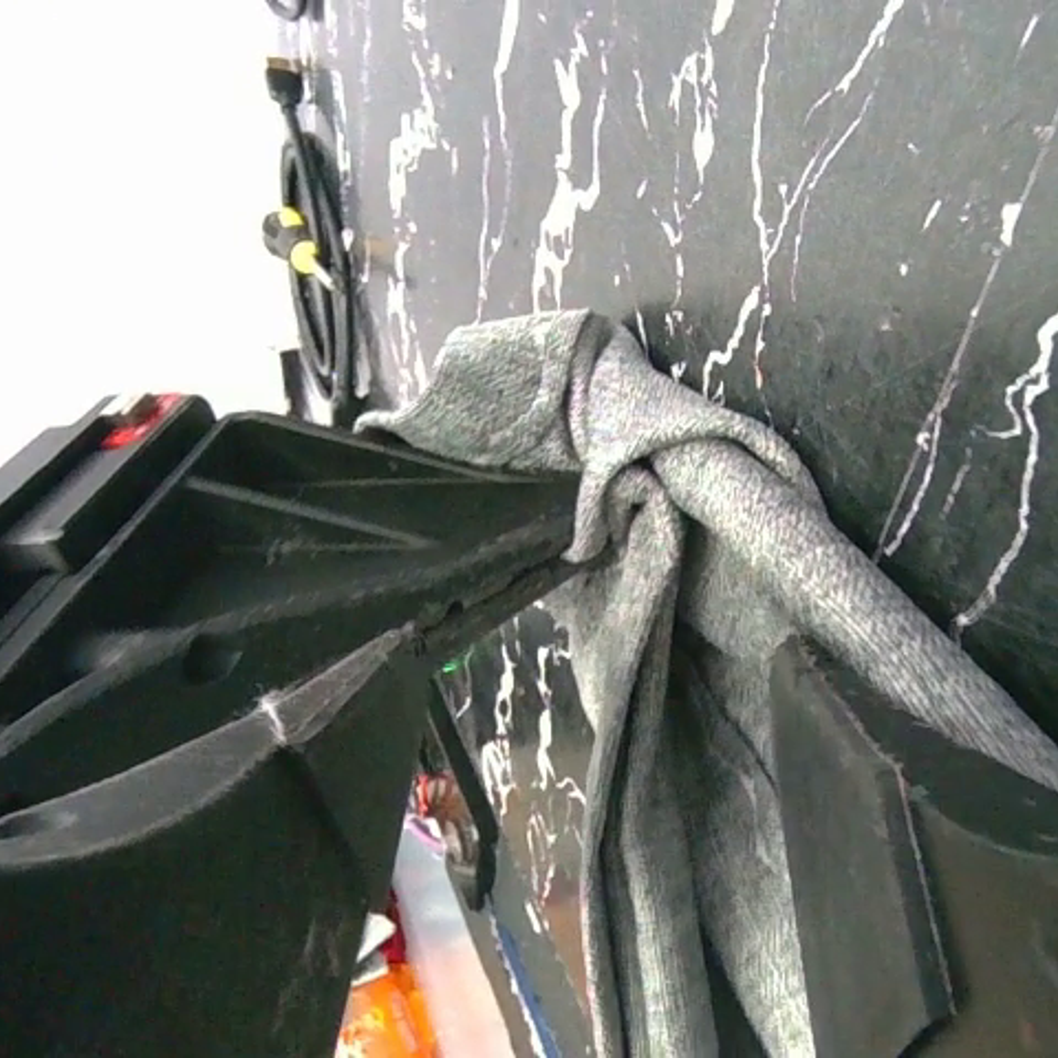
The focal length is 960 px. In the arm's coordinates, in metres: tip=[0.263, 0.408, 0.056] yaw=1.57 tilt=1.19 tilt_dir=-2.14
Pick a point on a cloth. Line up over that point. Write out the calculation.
Cloth: pixel (732, 574)
Spot straight below the gripper: (733, 620)
Offset right in the picture: about 0.000 m
Offset up in the picture: about 0.009 m
Picture right, in the arm's axes = (cos(yaw), sin(yaw)) = (cos(1.57), sin(1.57)) = (0.001, 1.000)
Picture up, in the arm's axes = (-sin(yaw), cos(yaw)) = (-1.000, 0.001)
Move = offset right * picture right + offset up * picture up = 0.000 * (0.001, 1.000) + 0.009 * (-1.000, 0.001) = (-0.009, 0.000) m
Target = tip + move = (0.263, 0.408) + (-0.009, 0.000) = (0.254, 0.408) m
Length of the move = sqrt((-0.009)^2 + 0.000^2) = 0.009 m
Lined up before moving (within 0.02 m)? 0.009 < 0.02, so yes
